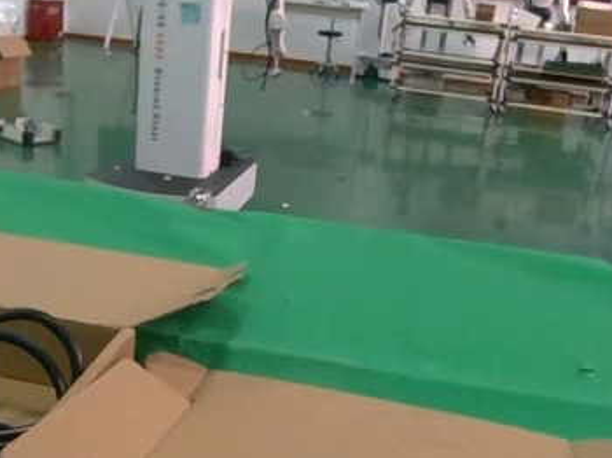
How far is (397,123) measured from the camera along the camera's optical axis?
5.245 m

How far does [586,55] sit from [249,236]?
6.114 meters

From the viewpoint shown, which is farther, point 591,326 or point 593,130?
point 593,130

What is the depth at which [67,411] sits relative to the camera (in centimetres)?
34.7

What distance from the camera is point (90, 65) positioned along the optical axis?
622.6 centimetres

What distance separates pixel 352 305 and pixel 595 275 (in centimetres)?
28.8

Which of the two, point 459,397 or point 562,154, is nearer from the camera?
point 459,397

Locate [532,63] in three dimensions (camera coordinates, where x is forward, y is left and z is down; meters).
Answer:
(6.097, -2.025, -1.480)

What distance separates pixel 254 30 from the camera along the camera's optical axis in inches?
243.64

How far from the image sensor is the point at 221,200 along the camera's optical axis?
253.2 cm

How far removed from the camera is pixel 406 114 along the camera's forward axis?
5.548m

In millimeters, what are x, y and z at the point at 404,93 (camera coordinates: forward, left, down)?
(6315, -911, -1254)

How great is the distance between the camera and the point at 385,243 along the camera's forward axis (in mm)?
745

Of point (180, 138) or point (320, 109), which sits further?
point (320, 109)

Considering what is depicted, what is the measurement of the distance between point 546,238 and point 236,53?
3880 millimetres

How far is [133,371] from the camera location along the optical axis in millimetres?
408

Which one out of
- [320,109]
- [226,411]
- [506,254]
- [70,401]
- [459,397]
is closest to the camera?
[70,401]

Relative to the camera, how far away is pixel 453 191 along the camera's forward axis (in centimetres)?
380.2

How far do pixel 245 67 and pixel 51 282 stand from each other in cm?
608.9

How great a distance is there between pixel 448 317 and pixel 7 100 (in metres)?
4.720

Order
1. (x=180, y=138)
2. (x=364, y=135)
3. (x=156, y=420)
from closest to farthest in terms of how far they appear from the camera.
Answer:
(x=156, y=420)
(x=180, y=138)
(x=364, y=135)

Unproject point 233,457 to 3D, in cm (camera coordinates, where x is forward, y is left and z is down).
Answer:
(38.2, 4.0, 12.6)

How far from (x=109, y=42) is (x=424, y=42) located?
308.8 cm
